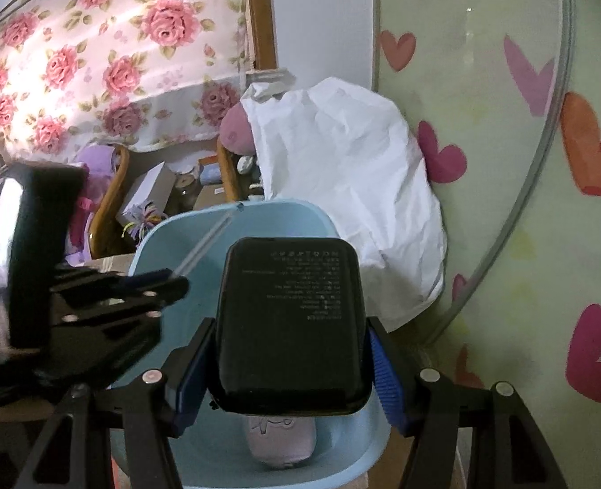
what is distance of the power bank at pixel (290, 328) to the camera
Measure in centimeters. Roughly 9.8 centimeters from the viewpoint.
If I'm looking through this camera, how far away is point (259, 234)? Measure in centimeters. Point (259, 234) sits about 39.0 centimeters away.
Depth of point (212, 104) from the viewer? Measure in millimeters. Roughly 883 millimeters from the viewpoint.
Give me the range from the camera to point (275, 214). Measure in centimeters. It's 37.1 centimeters away.
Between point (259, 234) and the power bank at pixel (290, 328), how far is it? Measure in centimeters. I'd say 30.0 centimeters.
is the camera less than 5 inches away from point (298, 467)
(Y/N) N
